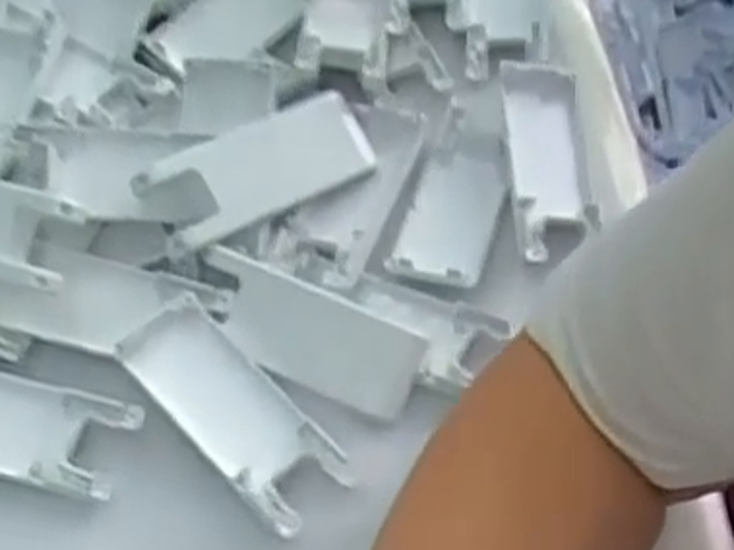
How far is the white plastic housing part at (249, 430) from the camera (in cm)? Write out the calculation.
Opposite edges: (125, 336), (300, 528)
True size ≈ 10.3 cm
Apparent size = √((300 − 125)² + (528 − 336)²) = 260 px
Focal length ≈ 1190 px
Distance = focal length × true size / apparent size = 1190 × 10.3 / 260 = 47.1 cm
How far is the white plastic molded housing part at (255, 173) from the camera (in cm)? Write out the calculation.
Opposite edges: (143, 201), (352, 114)
True size ≈ 9.8 cm
Apparent size = √((352 − 143)² + (201 − 114)²) = 226 px
Distance = focal length × true size / apparent size = 1190 × 9.8 / 226 = 51.6 cm
